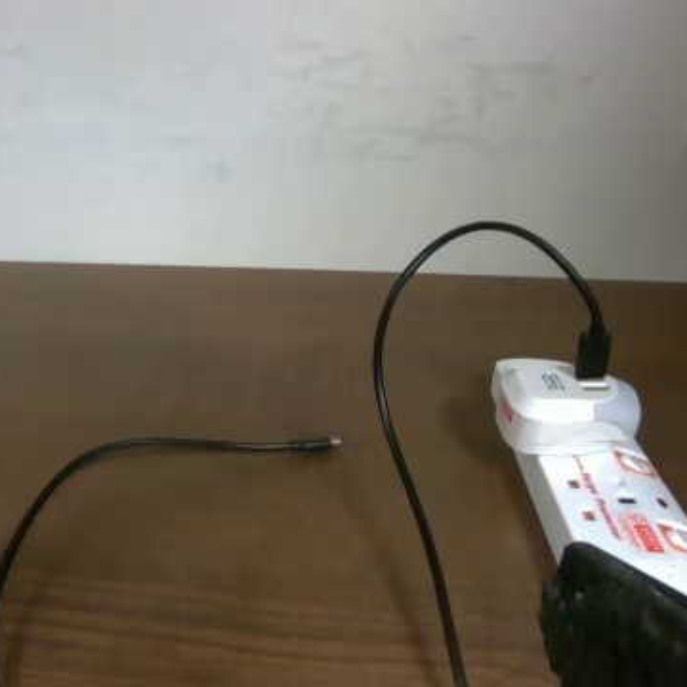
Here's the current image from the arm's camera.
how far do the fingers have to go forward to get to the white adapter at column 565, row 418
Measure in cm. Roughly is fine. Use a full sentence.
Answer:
Along the gripper's pointing direction, the white adapter at column 565, row 418 lies ahead of the fingertips by 21 cm.
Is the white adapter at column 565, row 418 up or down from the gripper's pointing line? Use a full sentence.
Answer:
In the tool frame, pointing straight at the white adapter at column 565, row 418 requires the gripper to move down.
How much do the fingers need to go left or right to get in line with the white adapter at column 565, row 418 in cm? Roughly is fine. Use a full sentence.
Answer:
For the fingers to line up with the white adapter at column 565, row 418, the hand should shift 16 cm to the right.
